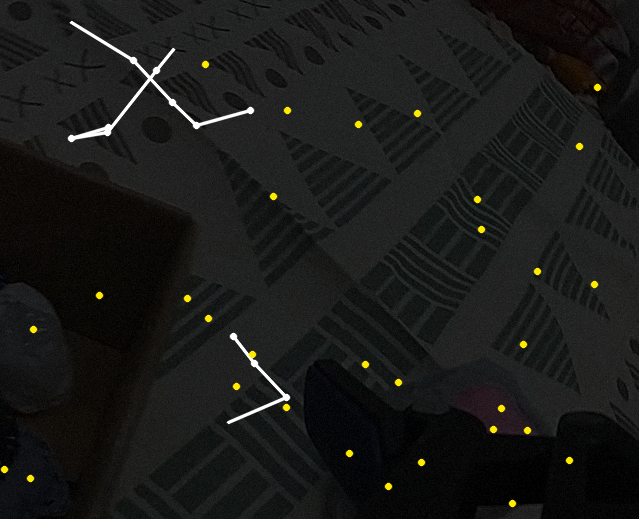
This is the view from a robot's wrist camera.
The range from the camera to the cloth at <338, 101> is 49.6cm.
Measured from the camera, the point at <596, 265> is 52.2cm away.
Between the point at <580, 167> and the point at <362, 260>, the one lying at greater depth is the point at <580, 167>.
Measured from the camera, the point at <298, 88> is 48.7cm away.
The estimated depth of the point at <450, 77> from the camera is 58.5cm.
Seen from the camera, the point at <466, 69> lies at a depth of 60.5cm.
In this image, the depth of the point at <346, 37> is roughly 54.9cm.
